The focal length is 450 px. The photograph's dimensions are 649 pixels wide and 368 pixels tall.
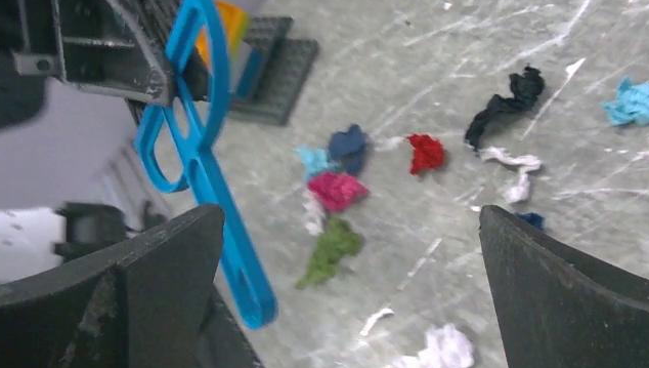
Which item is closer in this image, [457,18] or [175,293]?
[175,293]

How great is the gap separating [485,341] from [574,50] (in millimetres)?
280

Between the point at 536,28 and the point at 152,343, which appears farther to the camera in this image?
the point at 536,28

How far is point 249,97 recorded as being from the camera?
0.59m

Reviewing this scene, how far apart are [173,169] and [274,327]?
0.32m

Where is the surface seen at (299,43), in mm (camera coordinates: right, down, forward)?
(-34, -193, 607)

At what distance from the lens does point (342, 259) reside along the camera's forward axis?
1.506 feet

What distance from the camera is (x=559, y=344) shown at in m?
0.08

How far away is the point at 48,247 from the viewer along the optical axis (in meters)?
0.46

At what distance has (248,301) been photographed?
180mm

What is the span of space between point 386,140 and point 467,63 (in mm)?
121

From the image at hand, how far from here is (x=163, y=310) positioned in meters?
0.11

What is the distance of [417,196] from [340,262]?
10.4 cm

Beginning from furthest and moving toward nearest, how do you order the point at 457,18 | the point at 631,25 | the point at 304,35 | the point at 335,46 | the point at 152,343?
the point at 304,35, the point at 335,46, the point at 457,18, the point at 631,25, the point at 152,343

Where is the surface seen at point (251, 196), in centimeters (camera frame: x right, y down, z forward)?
(-9.0, 1.5, 56.9)

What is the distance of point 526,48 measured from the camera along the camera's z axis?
1.402 feet

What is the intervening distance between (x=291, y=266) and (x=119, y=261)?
402 mm

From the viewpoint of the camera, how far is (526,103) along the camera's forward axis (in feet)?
1.28

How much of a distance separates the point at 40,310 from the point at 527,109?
405mm

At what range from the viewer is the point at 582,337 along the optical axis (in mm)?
75

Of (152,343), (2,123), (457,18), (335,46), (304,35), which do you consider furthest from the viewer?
(304,35)

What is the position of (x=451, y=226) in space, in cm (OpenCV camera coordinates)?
(11.8, 3.9, 40.5)

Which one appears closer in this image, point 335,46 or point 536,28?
point 536,28
